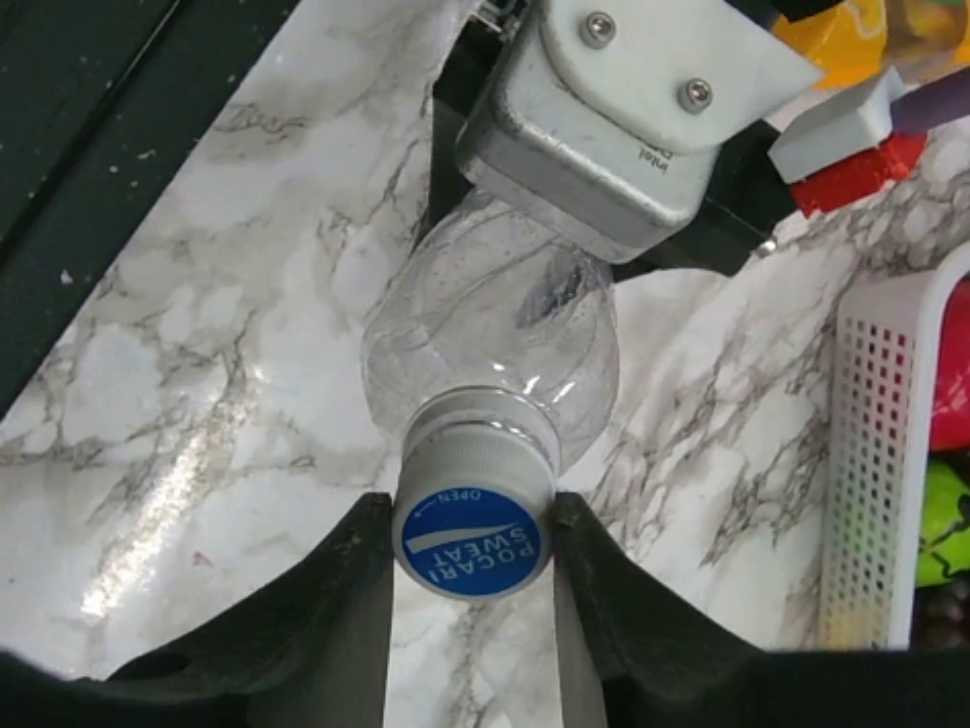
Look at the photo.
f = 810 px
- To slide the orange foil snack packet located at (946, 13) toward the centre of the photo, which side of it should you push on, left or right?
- right
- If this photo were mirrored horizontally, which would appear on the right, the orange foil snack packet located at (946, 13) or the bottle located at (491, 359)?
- the bottle
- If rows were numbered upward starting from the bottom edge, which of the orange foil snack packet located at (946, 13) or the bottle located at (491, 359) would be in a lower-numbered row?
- the bottle
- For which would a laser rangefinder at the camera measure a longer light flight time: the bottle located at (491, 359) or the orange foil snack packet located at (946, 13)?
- the orange foil snack packet
